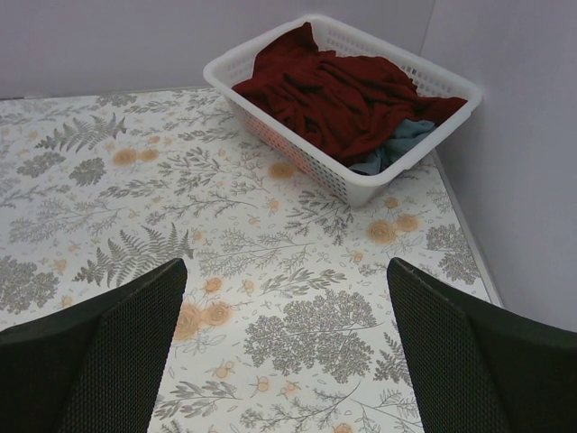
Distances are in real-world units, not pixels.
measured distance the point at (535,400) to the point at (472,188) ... 52.6 centimetres
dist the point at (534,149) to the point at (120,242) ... 53.1 centimetres
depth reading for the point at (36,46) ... 64.1 centimetres
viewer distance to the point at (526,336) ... 6.9 centimetres
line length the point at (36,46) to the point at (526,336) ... 83.8 centimetres
